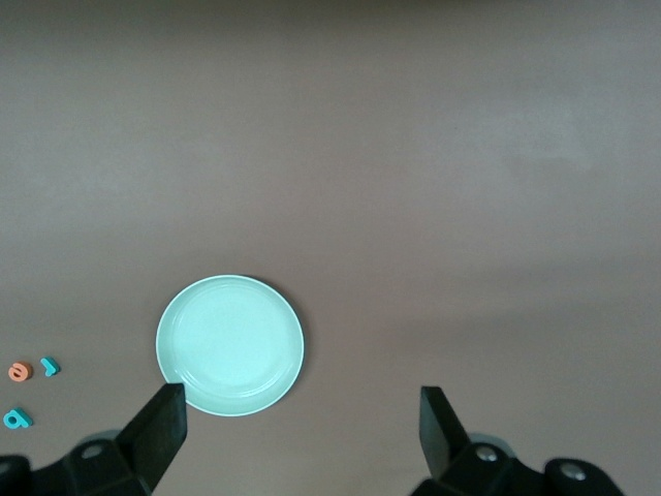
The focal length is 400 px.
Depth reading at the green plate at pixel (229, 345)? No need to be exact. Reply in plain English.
About 22 in.
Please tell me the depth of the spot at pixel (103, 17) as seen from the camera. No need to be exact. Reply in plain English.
Close to 20 in.
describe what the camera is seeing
A round mint-green plate and a few small colourful letter- or number-like pieces sit on a plain grey-brown surface, with black gripper fingers at the bottom edge.
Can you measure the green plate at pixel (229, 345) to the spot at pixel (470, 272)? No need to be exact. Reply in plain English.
~14 in
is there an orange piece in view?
Yes, there's a small orange one at the left.
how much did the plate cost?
Can't tell its price from a photo.
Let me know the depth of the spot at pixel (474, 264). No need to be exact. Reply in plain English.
Roughly 22 in.
